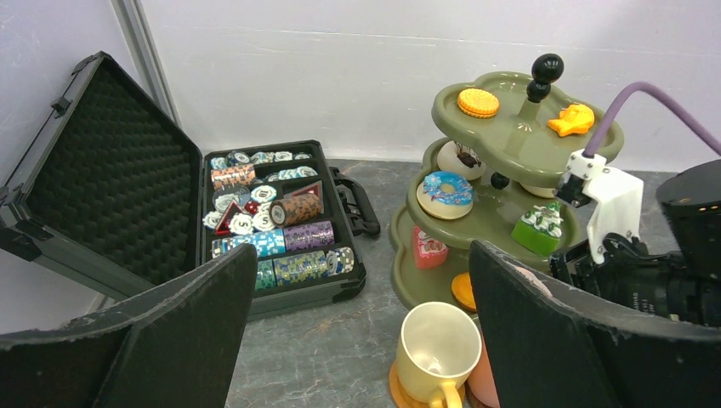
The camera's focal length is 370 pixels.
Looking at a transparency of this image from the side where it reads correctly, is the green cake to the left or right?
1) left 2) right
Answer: 2
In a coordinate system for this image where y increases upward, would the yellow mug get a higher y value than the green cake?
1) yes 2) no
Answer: 2
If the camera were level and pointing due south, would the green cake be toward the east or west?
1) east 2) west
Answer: 2
